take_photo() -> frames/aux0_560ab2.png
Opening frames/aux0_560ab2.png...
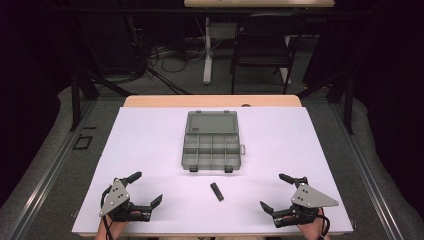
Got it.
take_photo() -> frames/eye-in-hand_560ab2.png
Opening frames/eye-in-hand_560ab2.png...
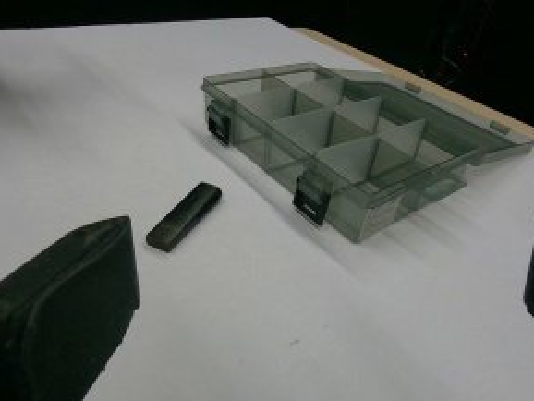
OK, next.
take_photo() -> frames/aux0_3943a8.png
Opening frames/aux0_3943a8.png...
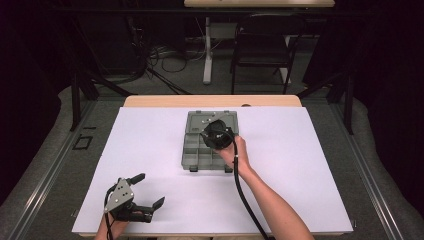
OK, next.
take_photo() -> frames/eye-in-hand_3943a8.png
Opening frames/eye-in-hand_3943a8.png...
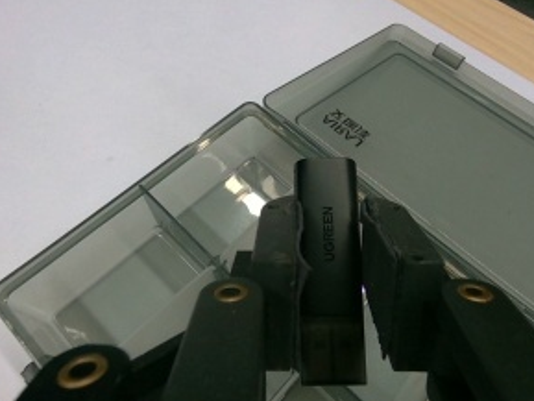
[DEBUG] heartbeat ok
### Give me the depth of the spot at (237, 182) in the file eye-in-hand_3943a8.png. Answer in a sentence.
Measured from the camera, the spot at (237, 182) in the file eye-in-hand_3943a8.png is 21.6 cm away.

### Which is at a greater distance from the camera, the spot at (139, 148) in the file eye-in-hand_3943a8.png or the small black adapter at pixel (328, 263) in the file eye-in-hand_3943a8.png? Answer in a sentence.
For the spot at (139, 148) in the file eye-in-hand_3943a8.png versus the small black adapter at pixel (328, 263) in the file eye-in-hand_3943a8.png, the deeper object is the spot at (139, 148) in the file eye-in-hand_3943a8.png.

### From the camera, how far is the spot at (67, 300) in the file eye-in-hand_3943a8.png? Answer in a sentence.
The estimated depth of the spot at (67, 300) in the file eye-in-hand_3943a8.png from the camera is 18.3 cm.

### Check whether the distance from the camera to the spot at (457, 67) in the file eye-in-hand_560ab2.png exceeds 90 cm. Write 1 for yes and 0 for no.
1

